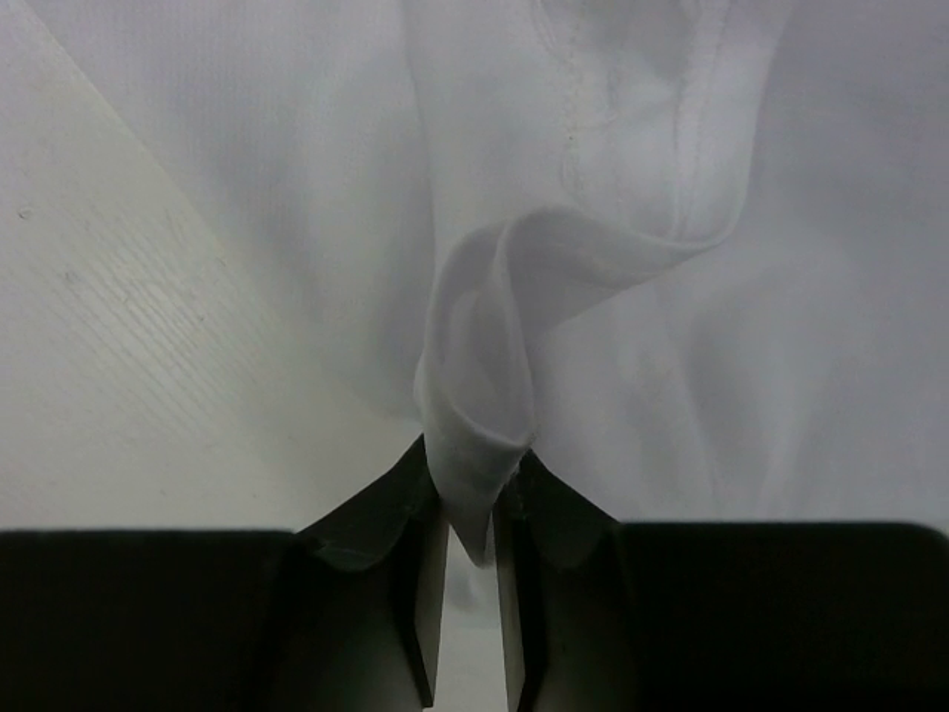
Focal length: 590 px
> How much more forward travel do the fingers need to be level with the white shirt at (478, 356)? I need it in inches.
0.6 in
